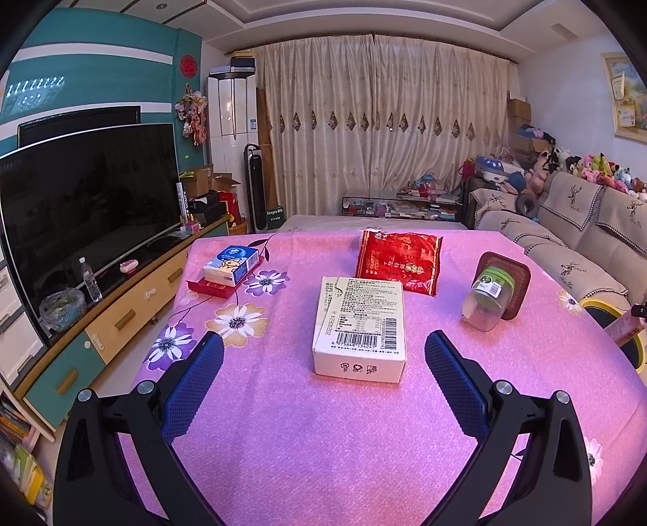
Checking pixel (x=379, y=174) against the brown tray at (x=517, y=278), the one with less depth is the brown tray at (x=517, y=278).
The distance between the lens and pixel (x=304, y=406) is 0.164 metres.
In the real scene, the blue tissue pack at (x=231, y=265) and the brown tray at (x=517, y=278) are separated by 0.347 metres, point to point.
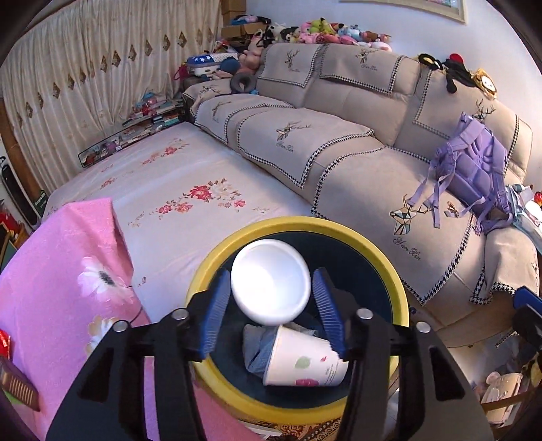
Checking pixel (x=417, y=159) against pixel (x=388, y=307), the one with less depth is pixel (x=388, y=307).
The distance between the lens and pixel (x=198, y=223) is 0.884 metres.
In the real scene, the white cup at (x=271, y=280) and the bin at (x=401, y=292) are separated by 0.140 metres, point to point.
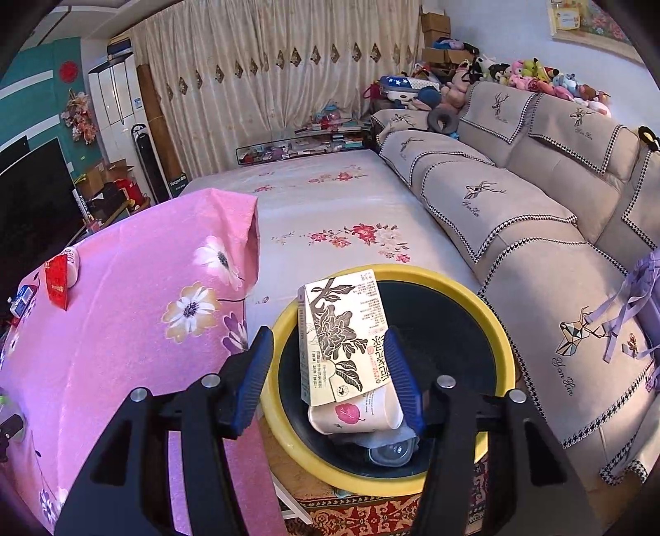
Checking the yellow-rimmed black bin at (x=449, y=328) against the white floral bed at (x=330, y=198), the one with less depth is the yellow-rimmed black bin.
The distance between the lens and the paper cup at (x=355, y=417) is 0.212 metres.
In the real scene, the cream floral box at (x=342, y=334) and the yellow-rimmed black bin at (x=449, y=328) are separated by 0.122 metres, point to point.
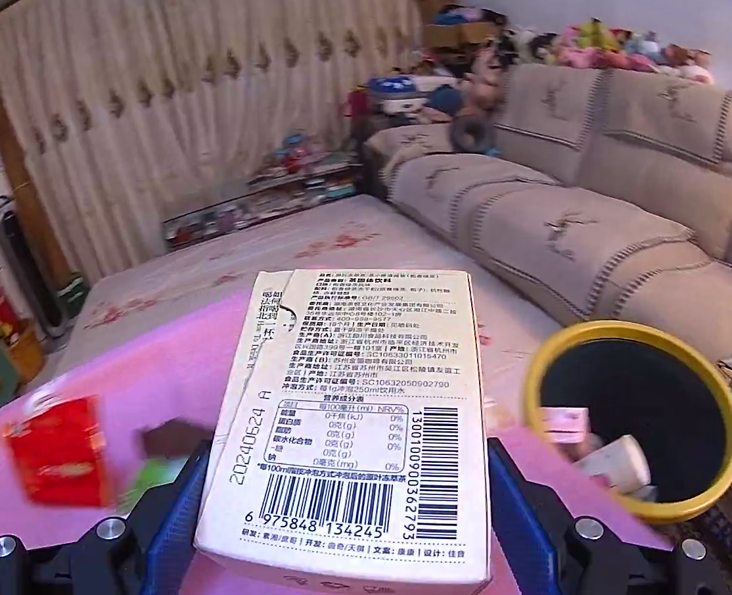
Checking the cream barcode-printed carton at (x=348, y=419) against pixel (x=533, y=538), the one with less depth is pixel (x=533, y=538).
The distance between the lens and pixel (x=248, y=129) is 2.415 metres.
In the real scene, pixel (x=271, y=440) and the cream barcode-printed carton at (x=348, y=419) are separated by 0.022 metres, point to point.
